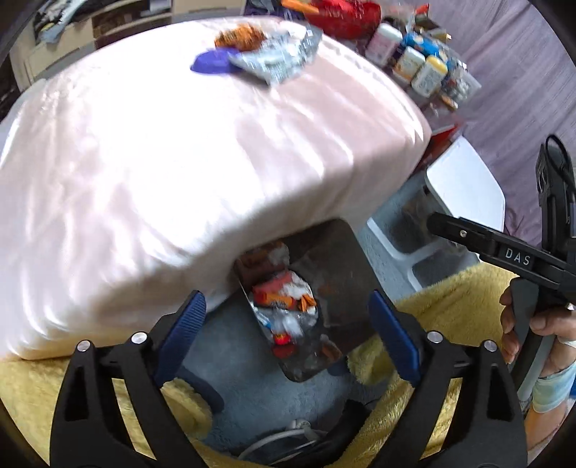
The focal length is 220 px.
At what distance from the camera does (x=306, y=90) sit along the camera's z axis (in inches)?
9.08

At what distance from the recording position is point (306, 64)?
270 mm

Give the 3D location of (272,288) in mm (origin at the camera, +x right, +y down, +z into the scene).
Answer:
(-35, 130, 498)

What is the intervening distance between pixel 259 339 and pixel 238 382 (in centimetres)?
11.7

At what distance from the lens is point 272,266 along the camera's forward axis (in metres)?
0.507

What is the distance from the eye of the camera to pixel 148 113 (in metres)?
0.163

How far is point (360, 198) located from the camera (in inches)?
12.16

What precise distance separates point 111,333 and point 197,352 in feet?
1.134

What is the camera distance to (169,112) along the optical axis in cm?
16.8

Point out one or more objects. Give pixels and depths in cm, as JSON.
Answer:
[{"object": "pink-covered desk", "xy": [180, 151], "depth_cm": 15.3}]

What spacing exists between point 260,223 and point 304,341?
399 millimetres

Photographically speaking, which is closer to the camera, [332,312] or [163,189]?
[163,189]

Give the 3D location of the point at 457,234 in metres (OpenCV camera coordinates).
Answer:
(0.132, 0.002, 0.136)

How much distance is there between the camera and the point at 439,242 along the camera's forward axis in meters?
0.491

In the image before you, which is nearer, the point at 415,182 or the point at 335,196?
the point at 335,196

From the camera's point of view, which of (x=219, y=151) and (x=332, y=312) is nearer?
(x=219, y=151)

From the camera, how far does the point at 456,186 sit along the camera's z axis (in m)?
0.465

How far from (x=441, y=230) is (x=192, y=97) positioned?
26.6 cm
